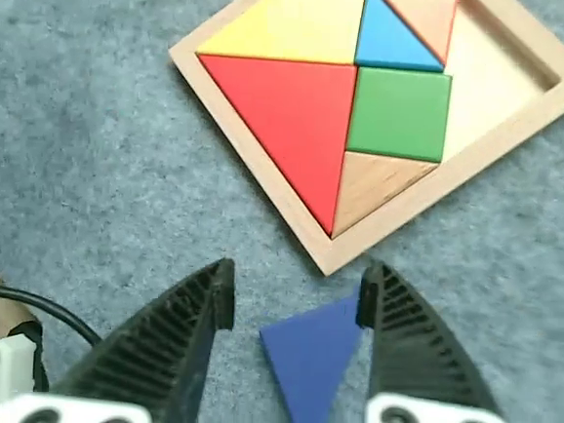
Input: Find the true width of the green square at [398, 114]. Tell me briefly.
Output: Maybe 34 mm.
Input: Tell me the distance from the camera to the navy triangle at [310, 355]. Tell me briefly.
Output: Its depth is about 160 mm.
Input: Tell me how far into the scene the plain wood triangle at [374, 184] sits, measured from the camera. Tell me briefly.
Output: 164 mm or so.
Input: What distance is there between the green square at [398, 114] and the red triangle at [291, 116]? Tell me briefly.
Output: ~41 mm
